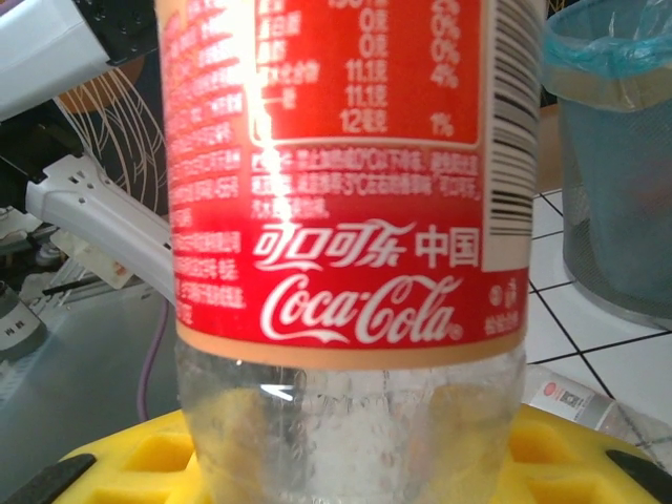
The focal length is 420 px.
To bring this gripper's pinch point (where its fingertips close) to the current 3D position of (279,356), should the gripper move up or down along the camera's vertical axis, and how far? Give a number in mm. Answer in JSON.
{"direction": "up", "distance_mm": 22}

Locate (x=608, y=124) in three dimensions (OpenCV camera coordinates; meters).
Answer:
(0.219, -0.106, 0.329)

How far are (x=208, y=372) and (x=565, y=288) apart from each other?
1.733ft

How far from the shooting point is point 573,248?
44.6 centimetres

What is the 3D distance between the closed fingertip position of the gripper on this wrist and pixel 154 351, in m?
0.594

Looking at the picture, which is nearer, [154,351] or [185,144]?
[185,144]

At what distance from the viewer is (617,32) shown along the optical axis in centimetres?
44.0

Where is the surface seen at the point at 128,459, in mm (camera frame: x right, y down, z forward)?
(-32, 31, 63)

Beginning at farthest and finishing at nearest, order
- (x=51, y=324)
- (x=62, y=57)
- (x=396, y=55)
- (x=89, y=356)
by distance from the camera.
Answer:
(x=51, y=324), (x=89, y=356), (x=62, y=57), (x=396, y=55)

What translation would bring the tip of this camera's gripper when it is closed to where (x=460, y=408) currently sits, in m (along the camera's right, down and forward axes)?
(0.015, -0.014, -0.037)

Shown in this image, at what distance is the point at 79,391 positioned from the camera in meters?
0.596

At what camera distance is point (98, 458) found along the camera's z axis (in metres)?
0.062

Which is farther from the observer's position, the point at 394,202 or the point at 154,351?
the point at 154,351

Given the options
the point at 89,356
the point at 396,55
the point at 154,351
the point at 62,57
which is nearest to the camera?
the point at 396,55

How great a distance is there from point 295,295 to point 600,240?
445mm

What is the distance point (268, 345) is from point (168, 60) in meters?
0.046

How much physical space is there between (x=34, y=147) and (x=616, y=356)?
0.595m

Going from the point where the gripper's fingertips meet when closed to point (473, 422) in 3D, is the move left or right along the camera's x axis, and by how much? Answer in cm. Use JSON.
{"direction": "right", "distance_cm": 1.7}

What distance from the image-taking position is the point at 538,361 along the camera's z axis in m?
0.430

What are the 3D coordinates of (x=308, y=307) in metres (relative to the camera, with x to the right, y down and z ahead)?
(-0.003, 0.006, 0.052)

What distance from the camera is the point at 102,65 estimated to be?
26.3 centimetres

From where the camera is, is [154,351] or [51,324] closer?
[154,351]

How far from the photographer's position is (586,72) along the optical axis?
31.0 cm

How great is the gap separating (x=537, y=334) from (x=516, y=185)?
1.487ft

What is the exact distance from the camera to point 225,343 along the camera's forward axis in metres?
0.057

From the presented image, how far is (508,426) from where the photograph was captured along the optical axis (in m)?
0.063

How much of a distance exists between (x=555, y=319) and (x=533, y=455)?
0.453 m
